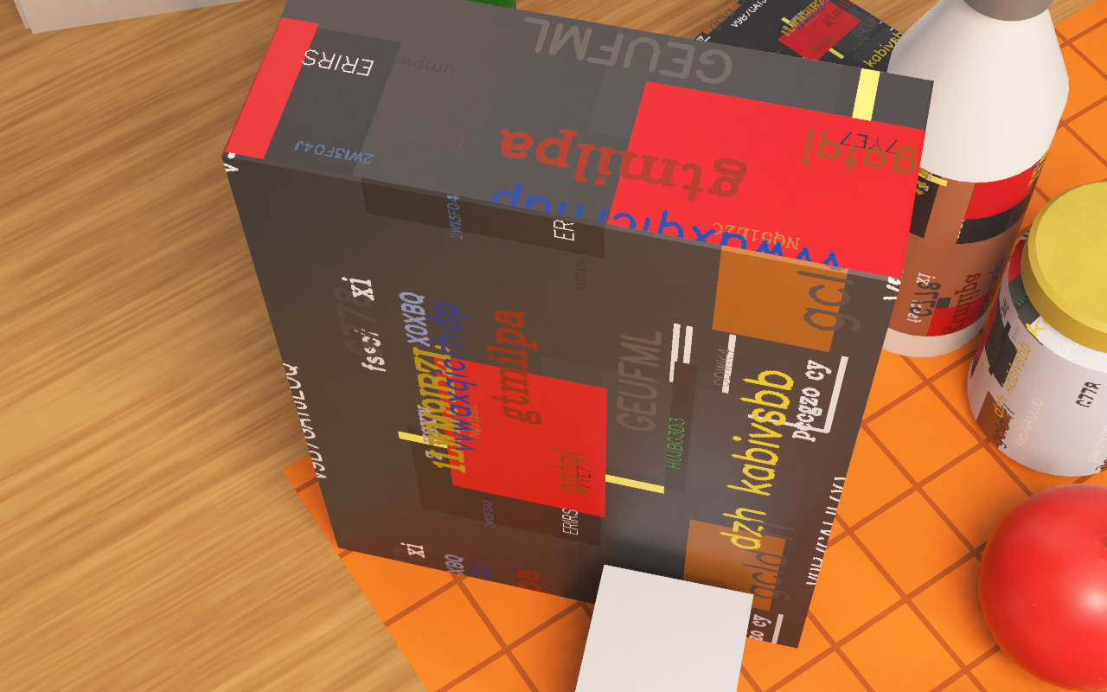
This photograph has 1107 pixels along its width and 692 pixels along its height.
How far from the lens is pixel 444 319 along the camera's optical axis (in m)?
0.46

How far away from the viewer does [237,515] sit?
61.7 cm

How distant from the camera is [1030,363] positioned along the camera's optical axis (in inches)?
22.42

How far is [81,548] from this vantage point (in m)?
0.61

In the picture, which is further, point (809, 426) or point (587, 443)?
point (587, 443)

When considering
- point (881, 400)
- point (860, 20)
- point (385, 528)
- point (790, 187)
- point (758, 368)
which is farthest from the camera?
point (860, 20)

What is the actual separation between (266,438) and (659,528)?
0.17 m

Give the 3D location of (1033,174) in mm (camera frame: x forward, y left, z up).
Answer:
(563, -157, 56)

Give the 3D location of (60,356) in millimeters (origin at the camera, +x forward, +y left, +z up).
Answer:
(653, 187, -4)

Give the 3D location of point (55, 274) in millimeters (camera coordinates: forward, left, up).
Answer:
(673, 195, 28)

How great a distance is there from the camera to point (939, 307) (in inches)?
24.25

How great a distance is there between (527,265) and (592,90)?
46 millimetres

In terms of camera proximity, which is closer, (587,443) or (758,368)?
(758,368)

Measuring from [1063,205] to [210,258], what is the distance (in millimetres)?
322

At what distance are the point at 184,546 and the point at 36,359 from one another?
10.1 centimetres

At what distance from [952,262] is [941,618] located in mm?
122

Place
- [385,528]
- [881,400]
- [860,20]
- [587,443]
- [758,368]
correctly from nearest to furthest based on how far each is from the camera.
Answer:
[758,368]
[587,443]
[385,528]
[881,400]
[860,20]

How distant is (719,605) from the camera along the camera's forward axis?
0.54m

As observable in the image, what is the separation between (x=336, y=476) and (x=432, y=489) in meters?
0.03

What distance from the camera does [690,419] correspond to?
0.47 m

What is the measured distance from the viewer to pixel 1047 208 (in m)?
0.56

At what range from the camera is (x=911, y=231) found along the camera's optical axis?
1.914 feet
